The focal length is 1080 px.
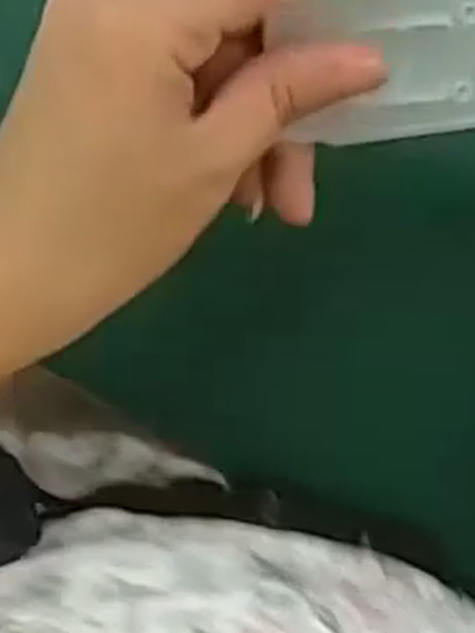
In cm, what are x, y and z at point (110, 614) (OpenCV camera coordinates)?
(-2.6, 6.1, 21.7)

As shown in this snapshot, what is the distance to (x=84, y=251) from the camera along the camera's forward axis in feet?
0.821

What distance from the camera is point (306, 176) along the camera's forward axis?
11.74 inches

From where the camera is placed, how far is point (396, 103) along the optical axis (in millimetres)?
288

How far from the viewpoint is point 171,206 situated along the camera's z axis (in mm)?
257

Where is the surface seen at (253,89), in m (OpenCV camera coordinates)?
(0.004, -0.054, 0.264)

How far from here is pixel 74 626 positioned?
212 millimetres

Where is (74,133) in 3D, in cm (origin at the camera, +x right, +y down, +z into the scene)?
(-3.7, -4.0, 24.2)

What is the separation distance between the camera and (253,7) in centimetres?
25.0

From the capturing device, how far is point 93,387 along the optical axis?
0.391 m

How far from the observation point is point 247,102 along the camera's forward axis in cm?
26.3

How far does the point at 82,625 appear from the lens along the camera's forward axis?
21.3cm
